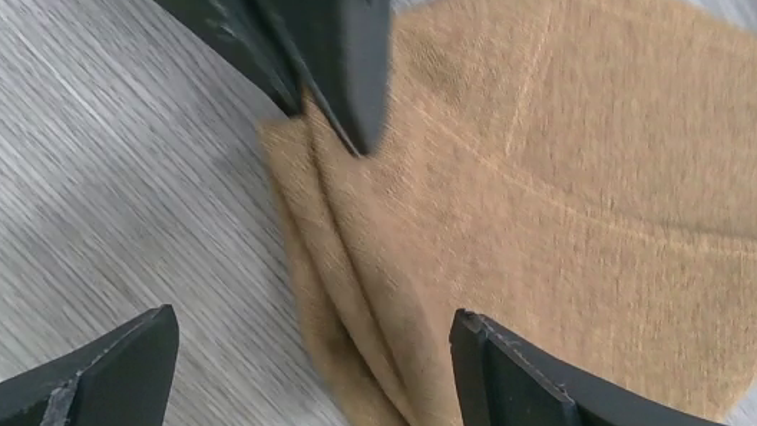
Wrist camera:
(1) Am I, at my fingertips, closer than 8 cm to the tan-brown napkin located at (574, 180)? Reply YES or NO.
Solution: NO
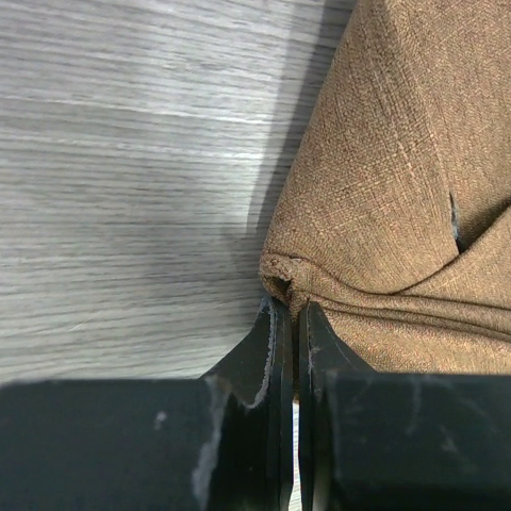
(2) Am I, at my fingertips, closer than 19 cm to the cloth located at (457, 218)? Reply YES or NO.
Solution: YES
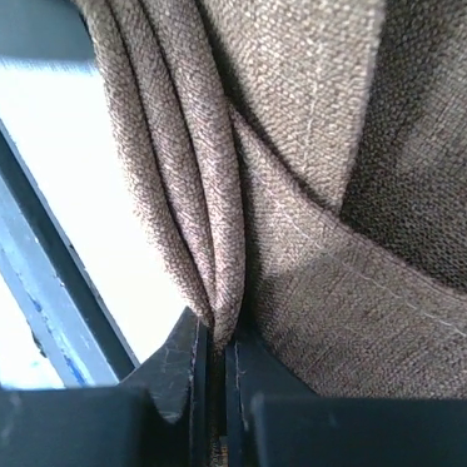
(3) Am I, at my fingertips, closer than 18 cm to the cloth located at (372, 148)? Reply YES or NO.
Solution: YES
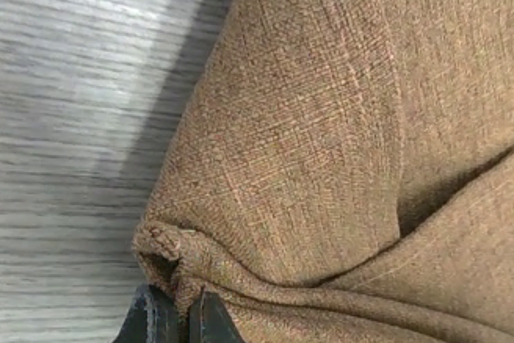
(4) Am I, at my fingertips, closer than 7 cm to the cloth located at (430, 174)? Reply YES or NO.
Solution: NO
